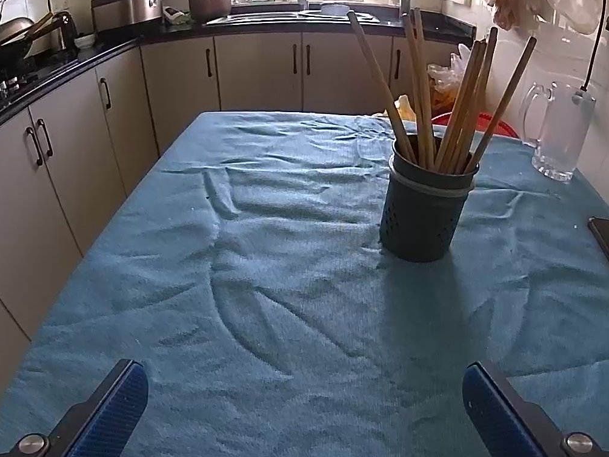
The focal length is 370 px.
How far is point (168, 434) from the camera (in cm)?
22.1
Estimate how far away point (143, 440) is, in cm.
21.5
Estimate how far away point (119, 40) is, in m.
1.321
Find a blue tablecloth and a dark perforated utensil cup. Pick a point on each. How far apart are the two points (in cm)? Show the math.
Blue tablecloth: pixel (285, 336), depth ≈ 29.0 cm
Dark perforated utensil cup: pixel (422, 215), depth ≈ 32.1 cm
Offset across the image ≈ 15.6 cm
Depth offset = 32.1 - 29.0 = 3.1 cm
Total distance = √(offset across the image² + depth offset²) = √(15.6² + 3.1²) = 15.9 cm
